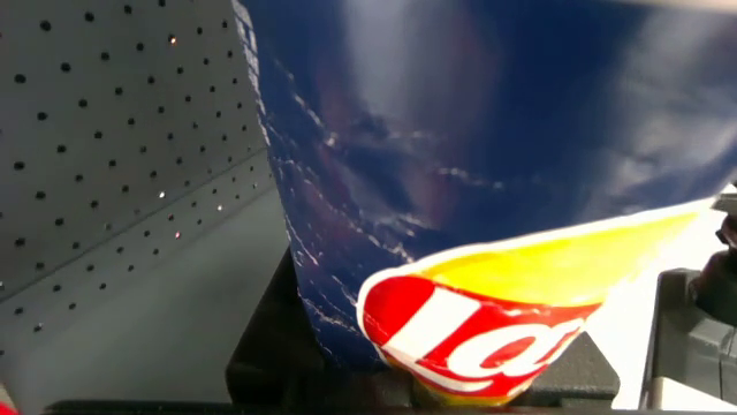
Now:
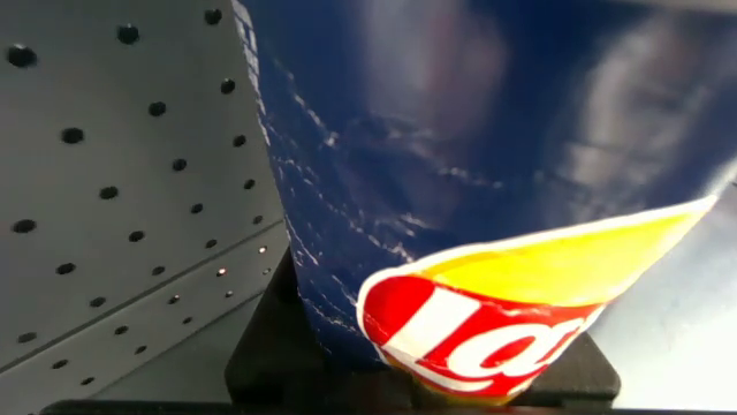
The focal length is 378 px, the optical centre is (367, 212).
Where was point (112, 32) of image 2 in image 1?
[145, 79]
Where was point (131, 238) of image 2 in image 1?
[151, 175]
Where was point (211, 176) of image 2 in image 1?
[184, 143]
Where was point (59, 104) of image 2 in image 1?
[127, 108]
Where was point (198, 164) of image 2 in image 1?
[178, 136]
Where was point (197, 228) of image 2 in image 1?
[180, 172]
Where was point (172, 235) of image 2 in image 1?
[169, 175]
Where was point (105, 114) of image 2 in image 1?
[142, 112]
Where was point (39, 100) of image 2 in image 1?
[121, 107]
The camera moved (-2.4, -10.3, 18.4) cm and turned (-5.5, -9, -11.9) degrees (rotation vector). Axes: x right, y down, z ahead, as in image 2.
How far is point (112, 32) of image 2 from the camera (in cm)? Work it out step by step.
Match in image 1: (145, 79)
Lens distortion: small
With the camera's turn undone = (145, 79) rotated by (5.5, 9, 11.9) degrees = (245, 11)
Disparity in x = 245 - 112 = 133 px
Pixels from centre = 245 - 367 = -122 px
Depth = (focal length * move right - pixels from centre * move ahead) / disparity = (378 * (-2.4) - (-122) * 18.4) / 133 = (-907.2 - (-2244.8)) / 133 = 1337.6 / 133 = 10.1 cm
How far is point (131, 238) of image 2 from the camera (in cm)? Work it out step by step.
Match in image 1: (151, 175)
Lens distortion: small
With the camera's turn undone = (151, 175) rotated by (5.5, 9, 11.9) degrees = (235, 106)
Disparity in y = 106 - 238 = -132 px
Pixels from centre = 106 - 212 = -106 px
Depth = (focal length * move down - pixels from centre * move ahead) / disparity = (378 * (-10.3) - (-106) * 18.4) / (-132) = (-3893.4 - (-1950.4)) / (-132) = -1943 / (-132) = 14.7 cm
